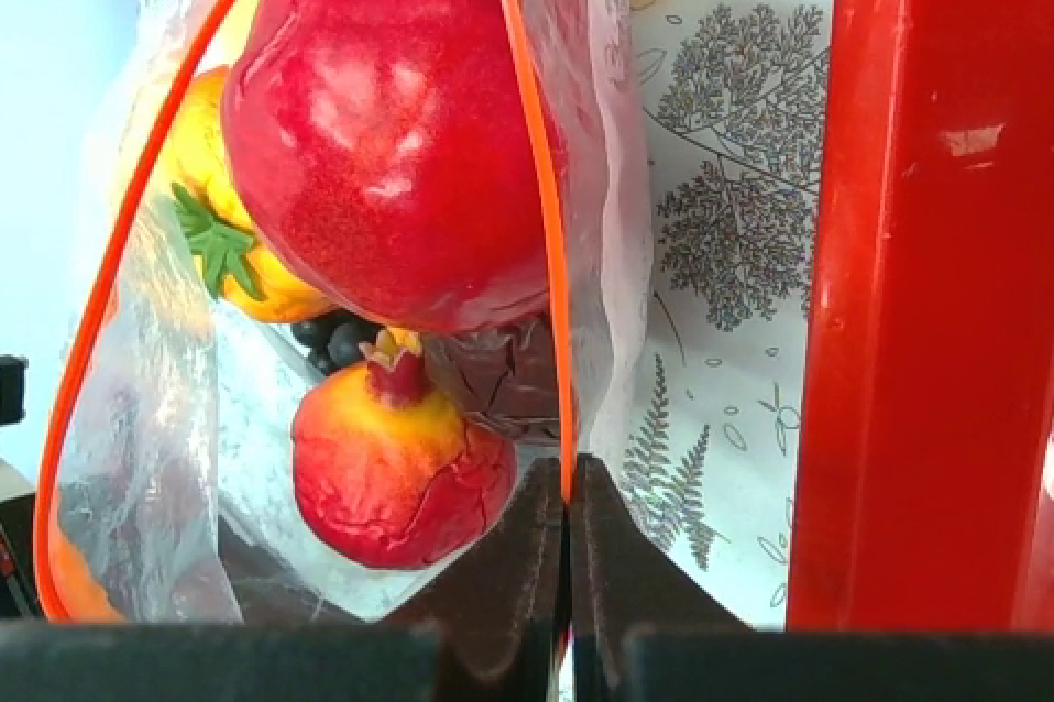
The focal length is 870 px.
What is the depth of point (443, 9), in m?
0.147
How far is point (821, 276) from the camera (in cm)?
14.6
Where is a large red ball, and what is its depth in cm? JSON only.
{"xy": [390, 117], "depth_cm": 14.5}
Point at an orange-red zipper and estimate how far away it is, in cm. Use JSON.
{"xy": [533, 161], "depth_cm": 15.3}
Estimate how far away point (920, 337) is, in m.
0.150
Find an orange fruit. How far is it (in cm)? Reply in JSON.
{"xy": [236, 247], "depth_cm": 25.2}
